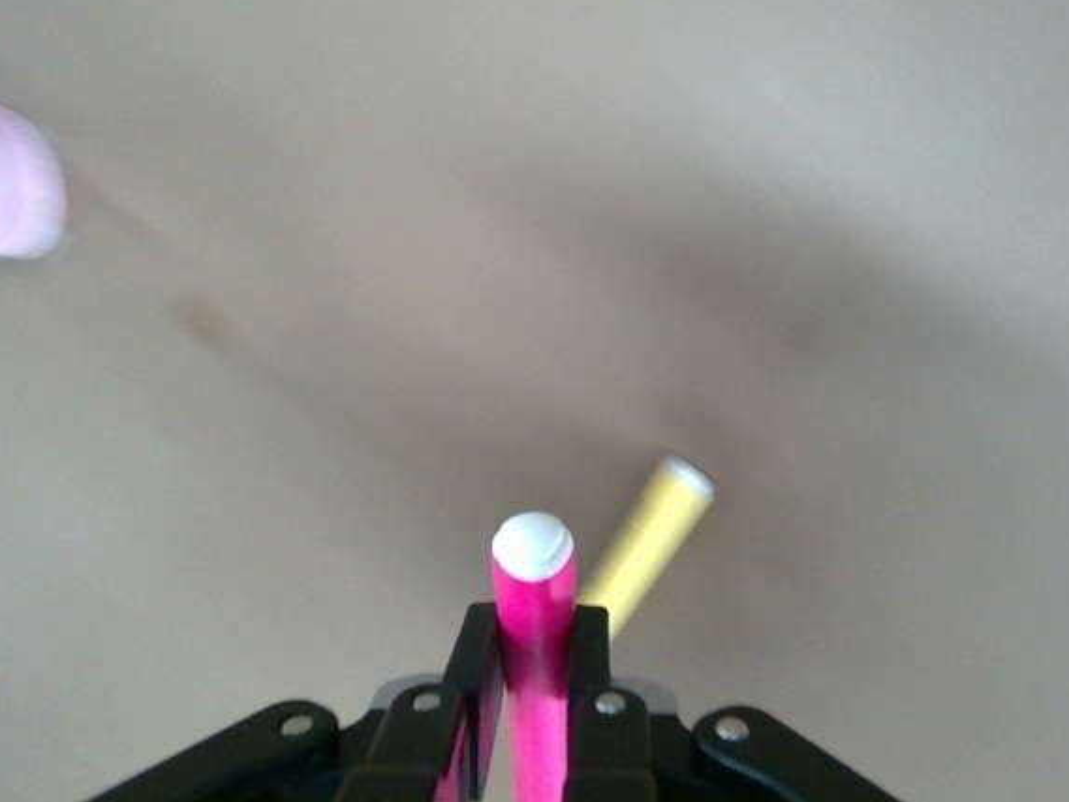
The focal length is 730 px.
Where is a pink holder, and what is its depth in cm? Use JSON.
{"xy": [17, 181], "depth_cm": 37.3}
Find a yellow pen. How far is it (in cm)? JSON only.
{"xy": [652, 521], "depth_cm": 33.5}
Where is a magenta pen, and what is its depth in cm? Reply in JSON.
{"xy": [536, 635], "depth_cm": 14.0}
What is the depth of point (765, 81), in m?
0.283
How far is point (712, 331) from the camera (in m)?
0.314
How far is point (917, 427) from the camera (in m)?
0.301
